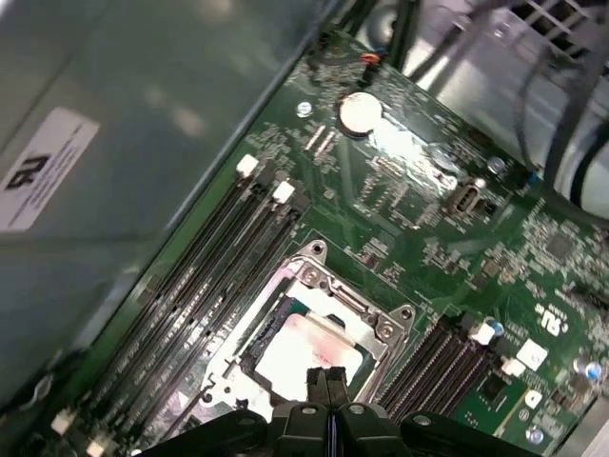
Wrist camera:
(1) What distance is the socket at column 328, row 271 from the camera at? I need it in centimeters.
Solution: ~18.8 centimeters
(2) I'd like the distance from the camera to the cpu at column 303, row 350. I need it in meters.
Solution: ~0.185 meters
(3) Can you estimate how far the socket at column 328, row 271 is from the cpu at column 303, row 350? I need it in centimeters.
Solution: ~4.1 centimeters
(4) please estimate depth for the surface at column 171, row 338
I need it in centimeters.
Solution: ~19.0 centimeters
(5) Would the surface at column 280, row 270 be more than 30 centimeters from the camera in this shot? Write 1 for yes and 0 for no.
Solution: 0
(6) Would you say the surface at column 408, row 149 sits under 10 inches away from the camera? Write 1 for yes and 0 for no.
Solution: 1
